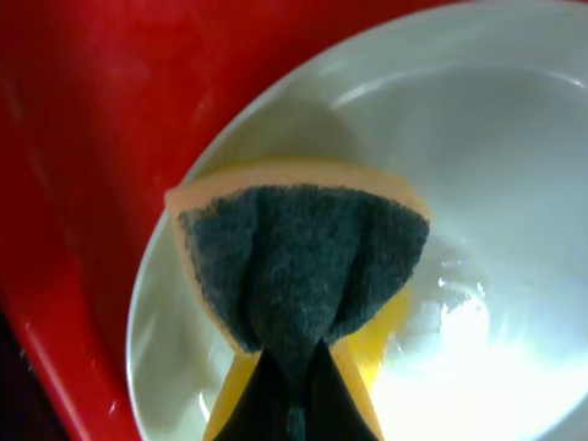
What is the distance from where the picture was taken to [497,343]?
0.425 feet

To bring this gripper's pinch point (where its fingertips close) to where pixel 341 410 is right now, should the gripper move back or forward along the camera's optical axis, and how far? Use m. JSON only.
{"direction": "back", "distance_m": 0.034}

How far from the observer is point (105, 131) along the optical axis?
10.3 cm

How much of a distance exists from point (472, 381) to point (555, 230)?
0.057 metres

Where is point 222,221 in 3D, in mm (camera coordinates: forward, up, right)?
(92, 0, -16)

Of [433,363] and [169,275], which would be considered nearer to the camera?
[169,275]

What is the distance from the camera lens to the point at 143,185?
0.353ft

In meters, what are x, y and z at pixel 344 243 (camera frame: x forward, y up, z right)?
(0.093, -0.005, 0.012)

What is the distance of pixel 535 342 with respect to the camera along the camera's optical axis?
13.2 cm

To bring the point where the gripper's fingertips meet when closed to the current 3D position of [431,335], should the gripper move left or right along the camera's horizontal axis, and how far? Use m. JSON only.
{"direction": "right", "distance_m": 0.043}

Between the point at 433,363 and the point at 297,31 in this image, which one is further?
the point at 433,363

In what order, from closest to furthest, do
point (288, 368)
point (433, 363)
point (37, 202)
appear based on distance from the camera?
point (288, 368)
point (37, 202)
point (433, 363)

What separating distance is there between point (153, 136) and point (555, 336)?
14.3cm

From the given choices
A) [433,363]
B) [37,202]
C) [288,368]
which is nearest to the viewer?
[288,368]

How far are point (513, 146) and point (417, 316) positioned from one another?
0.057 meters

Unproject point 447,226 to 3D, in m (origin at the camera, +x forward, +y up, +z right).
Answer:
(0.113, -0.002, 0.044)

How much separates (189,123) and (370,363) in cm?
9.1

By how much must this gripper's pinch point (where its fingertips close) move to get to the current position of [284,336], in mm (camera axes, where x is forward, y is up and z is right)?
(-11, 9, -3)

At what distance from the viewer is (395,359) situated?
0.127 m

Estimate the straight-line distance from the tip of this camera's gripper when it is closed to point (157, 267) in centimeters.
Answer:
4.1

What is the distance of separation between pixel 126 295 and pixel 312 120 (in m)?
0.074

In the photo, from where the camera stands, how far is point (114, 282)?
11.6 centimetres

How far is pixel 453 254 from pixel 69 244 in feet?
0.360

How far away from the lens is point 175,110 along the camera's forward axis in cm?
10.2

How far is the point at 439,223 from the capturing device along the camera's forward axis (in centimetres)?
11.2

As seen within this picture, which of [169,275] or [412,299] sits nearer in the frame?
[169,275]

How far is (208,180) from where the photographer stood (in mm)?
93
